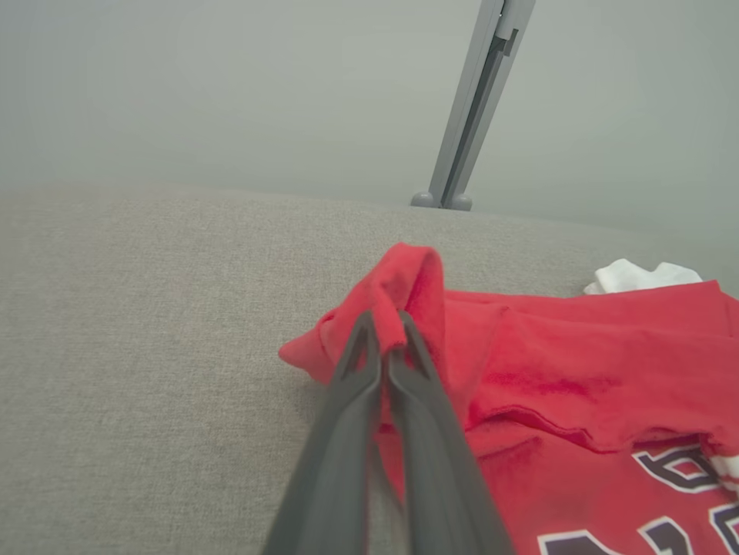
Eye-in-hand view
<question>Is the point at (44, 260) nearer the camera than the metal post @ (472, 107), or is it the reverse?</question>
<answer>The point at (44, 260), by the look of it.</answer>
